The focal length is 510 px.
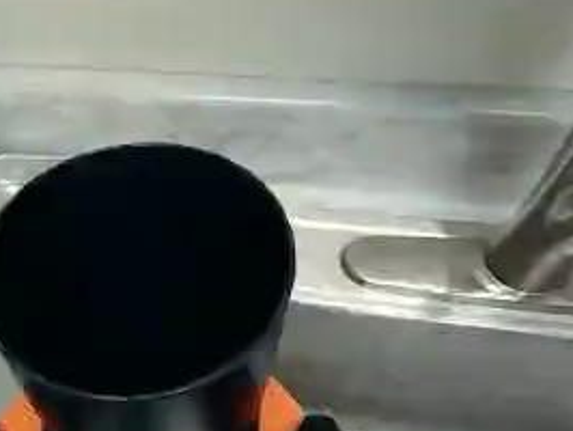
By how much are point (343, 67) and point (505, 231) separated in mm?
178

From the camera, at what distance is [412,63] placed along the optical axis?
1.533 ft

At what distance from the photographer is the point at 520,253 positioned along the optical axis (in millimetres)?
431

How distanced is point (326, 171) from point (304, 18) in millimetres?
131

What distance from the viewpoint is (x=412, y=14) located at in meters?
0.438

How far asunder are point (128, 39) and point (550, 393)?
18.52 inches

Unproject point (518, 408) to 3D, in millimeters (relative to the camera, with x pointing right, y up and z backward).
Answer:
(205, -178, -514)

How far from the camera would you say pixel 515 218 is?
436 mm

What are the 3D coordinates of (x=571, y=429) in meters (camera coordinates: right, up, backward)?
(0.258, -0.202, -0.533)

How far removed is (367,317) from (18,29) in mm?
389

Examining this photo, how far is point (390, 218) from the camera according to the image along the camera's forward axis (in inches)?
19.96

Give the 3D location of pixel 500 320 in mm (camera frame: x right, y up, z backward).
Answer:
(160, -84, -446)

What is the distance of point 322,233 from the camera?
1.606 feet

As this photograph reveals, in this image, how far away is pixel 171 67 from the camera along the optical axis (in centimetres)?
46.9

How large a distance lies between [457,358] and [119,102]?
36.6 centimetres

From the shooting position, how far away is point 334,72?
1.548ft

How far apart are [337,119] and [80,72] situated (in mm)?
229

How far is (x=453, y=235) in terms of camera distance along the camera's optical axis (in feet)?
1.622
